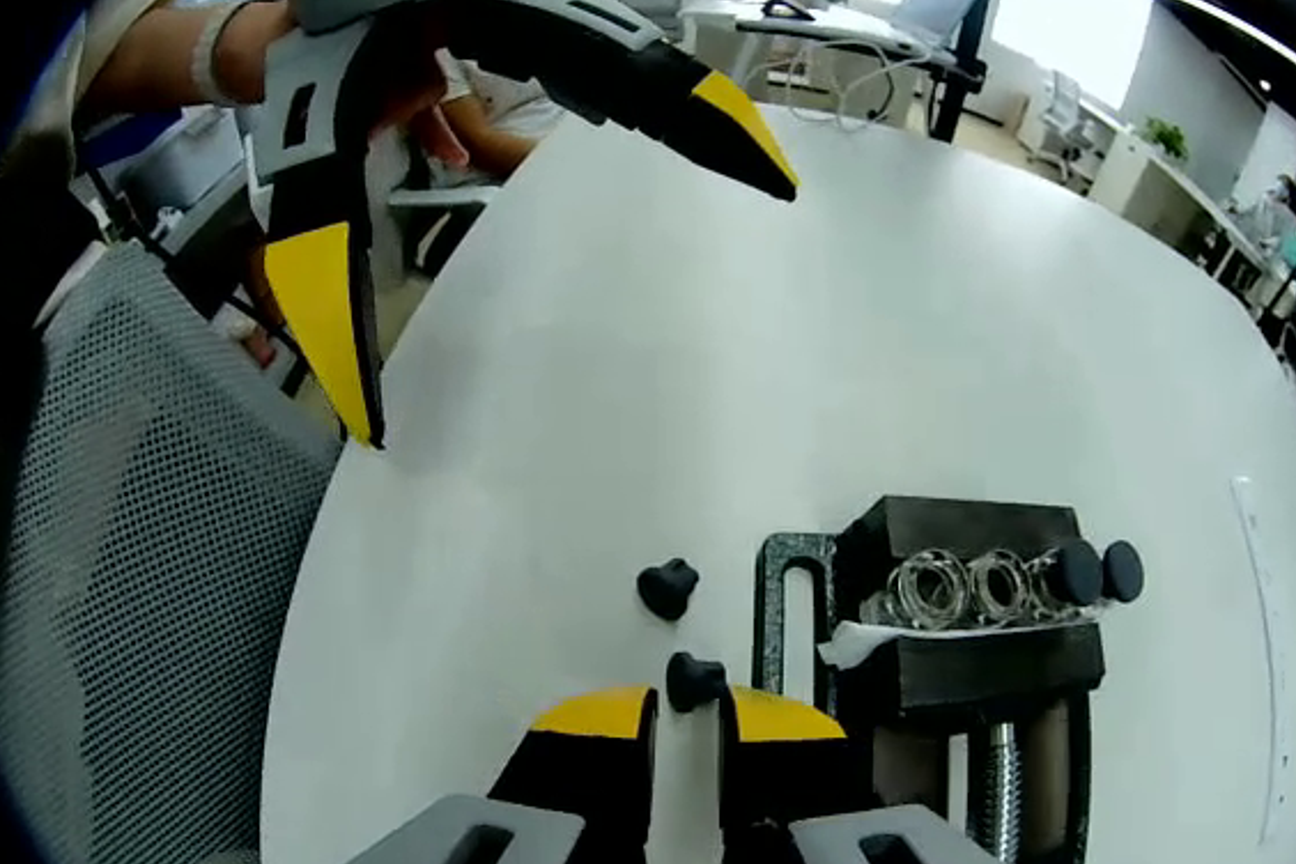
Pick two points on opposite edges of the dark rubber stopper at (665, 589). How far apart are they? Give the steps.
Physical size ~ 1.8 cm
Opposite edges: (648, 607), (689, 566)
Size in the image = sqrt((689 - 648)**2 + (607 - 566)**2) = 58 px
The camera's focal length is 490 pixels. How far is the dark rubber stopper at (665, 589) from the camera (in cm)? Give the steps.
Depth = focal length * physical size / size in the image = 490 * 1.8 / 58 = 15.2 cm
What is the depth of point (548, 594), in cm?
15.2
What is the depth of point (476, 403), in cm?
19.5
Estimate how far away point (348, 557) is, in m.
0.155
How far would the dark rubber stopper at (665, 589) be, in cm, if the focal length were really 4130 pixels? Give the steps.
Depth = focal length * physical size / size in the image = 4130 * 1.8 / 58 = 128.2 cm
